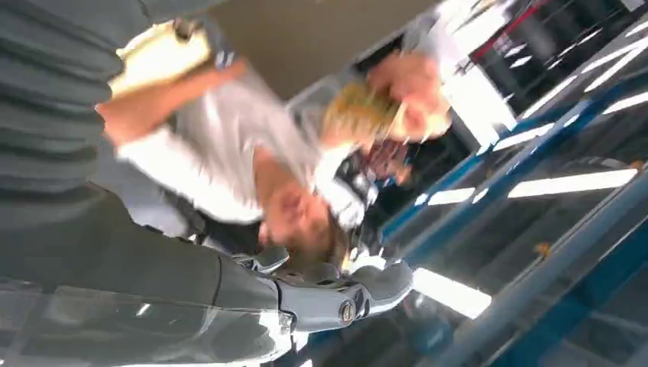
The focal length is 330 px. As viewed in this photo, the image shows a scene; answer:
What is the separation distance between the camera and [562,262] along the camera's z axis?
7.703ft

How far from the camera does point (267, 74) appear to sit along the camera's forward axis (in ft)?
1.501

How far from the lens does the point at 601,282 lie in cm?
199.9

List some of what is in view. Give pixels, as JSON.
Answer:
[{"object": "yellowish card", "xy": [365, 112]}]

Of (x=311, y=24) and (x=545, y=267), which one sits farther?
(x=545, y=267)

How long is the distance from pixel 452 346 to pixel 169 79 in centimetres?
242.6

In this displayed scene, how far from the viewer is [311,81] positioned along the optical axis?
45.5 cm

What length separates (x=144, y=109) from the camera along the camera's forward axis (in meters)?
0.609

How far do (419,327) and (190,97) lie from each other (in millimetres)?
2123

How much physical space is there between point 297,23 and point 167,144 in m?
0.374

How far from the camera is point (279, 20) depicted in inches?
19.03

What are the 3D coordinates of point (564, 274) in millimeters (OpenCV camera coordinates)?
(1714, 636, 2338)

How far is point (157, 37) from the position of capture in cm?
53.9

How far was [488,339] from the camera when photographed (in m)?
2.323

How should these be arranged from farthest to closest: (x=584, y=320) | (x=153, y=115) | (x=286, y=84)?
(x=584, y=320), (x=153, y=115), (x=286, y=84)

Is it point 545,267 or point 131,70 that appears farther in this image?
point 545,267

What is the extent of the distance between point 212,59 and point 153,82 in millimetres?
129

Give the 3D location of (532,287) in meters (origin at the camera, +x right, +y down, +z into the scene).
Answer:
(1.487, 0.728, 2.337)
